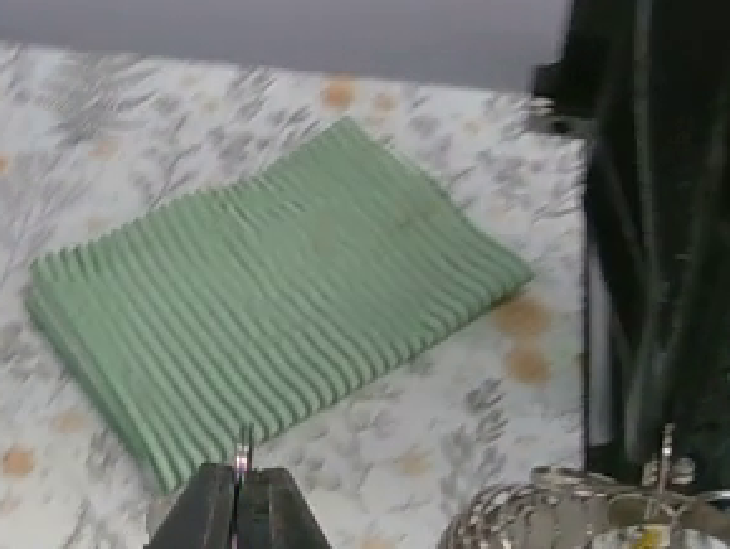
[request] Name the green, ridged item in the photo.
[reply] A folded cloth
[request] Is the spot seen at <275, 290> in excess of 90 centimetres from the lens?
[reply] no
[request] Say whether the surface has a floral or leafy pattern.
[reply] Yes, it does
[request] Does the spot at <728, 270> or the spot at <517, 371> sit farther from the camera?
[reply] the spot at <517, 371>
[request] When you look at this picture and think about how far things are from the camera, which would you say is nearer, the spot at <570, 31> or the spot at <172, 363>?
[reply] the spot at <570, 31>
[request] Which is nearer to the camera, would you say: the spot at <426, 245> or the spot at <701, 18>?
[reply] the spot at <701, 18>
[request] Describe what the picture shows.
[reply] A folded green ribbed cloth lies on a white surface printed with grey leaves and orange spots, with dark gripper tips at the bottom edge, a shiny metal wire-like object at the lower right and a black object along the right side.
